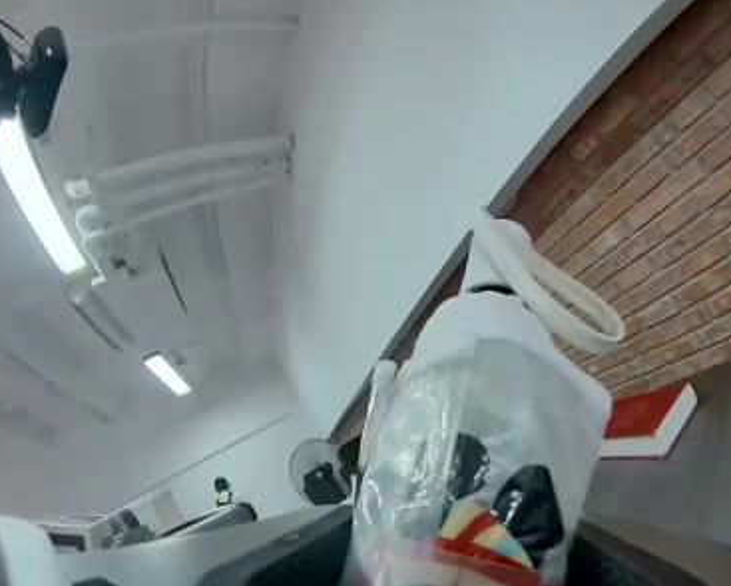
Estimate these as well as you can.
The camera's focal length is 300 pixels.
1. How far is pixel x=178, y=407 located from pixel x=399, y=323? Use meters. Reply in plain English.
Approximately 4.86 m.
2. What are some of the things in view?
A clear bag, a book, a fan, ceiling lights, pipes and a wall
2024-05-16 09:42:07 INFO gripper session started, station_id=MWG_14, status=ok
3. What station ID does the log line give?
The station ID is MWG_14.
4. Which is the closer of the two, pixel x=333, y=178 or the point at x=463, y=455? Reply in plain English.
The point at x=463, y=455 is closer to the camera.
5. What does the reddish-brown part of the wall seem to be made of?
Brick
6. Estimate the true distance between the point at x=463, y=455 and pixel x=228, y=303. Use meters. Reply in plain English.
Approximately 3.93 m.
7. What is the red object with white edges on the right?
It is a book with a red cover.
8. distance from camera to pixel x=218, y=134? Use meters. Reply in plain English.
Close to 2.06 m.
